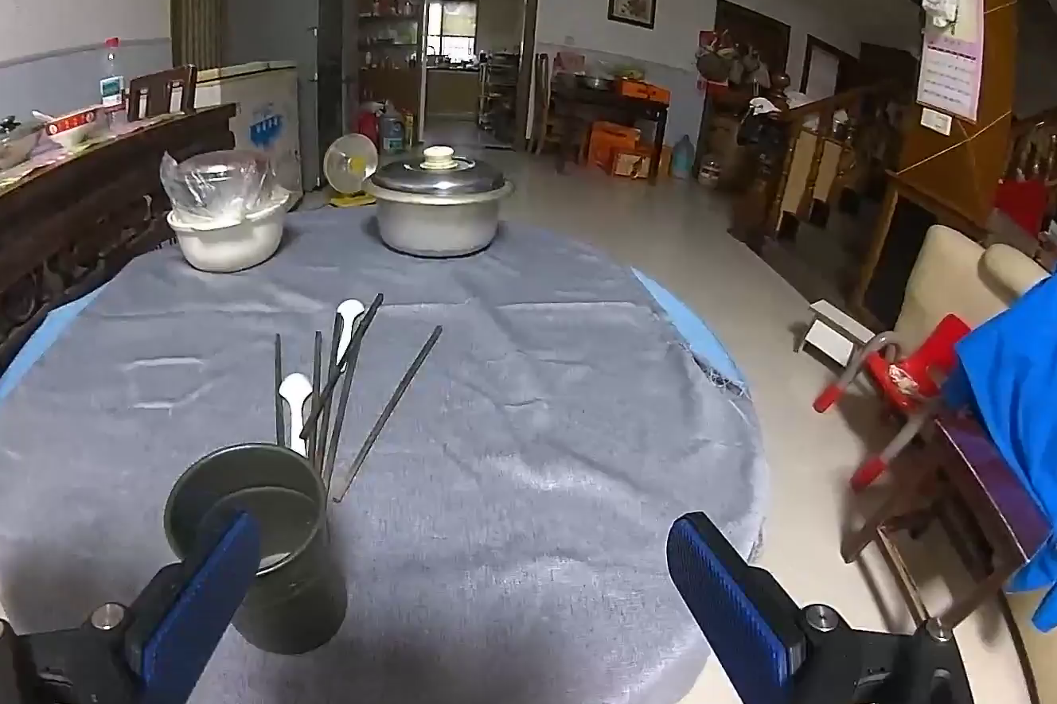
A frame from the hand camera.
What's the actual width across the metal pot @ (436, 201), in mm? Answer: 200 millimeters
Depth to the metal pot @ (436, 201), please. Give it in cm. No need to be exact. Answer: 62 centimeters
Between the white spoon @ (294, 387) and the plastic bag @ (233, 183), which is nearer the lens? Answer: The white spoon
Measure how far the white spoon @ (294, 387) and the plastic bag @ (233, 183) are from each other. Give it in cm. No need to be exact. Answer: 34 centimeters
